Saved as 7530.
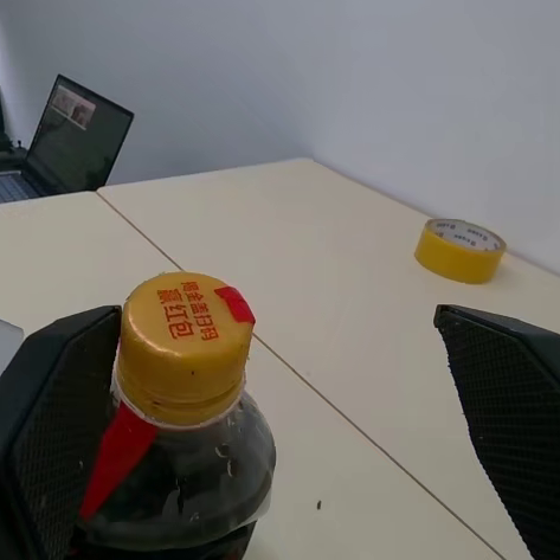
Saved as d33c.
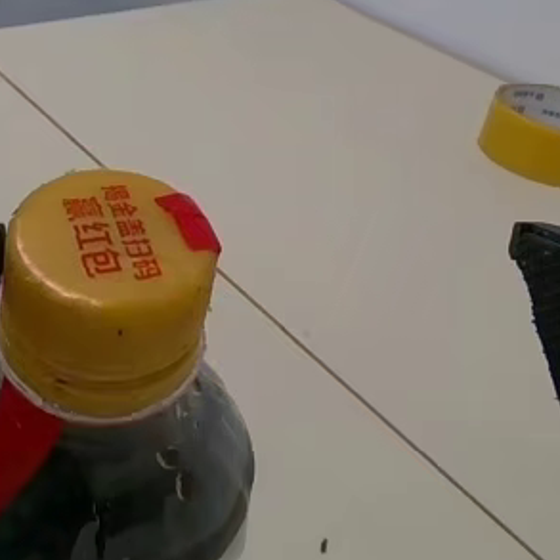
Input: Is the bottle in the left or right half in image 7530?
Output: Left
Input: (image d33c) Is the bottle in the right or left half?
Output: Left
